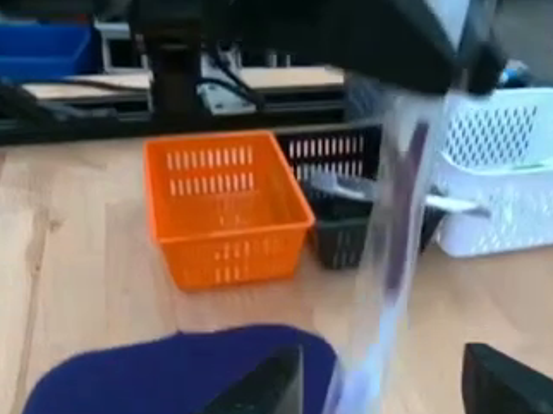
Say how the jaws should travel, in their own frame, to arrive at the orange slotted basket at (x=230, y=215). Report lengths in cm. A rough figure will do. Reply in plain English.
In the end effector's own frame, reaching the orange slotted basket at (x=230, y=215) takes a move of 10cm left, 7cm down and 38cm forward.
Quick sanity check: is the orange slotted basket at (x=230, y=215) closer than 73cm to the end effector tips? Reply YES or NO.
YES
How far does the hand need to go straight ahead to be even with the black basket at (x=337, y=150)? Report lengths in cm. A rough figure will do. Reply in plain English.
Looking down the gripper's axis, the fingertips are behind the black basket at (x=337, y=150) by 44cm.
